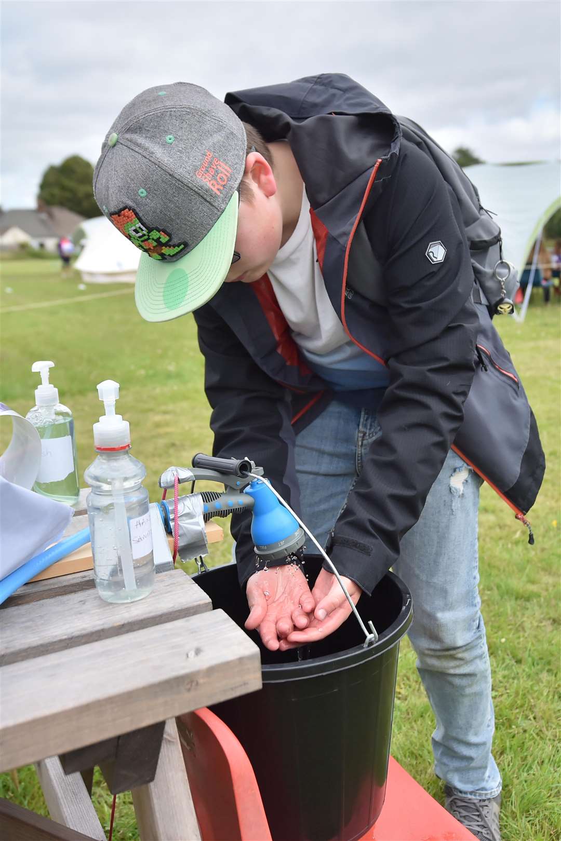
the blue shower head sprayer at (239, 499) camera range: 1.2 m
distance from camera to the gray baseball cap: 1.2 m
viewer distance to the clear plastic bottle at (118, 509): 1.1 m
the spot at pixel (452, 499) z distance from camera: 1.4 m
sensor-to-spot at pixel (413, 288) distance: 1.3 m
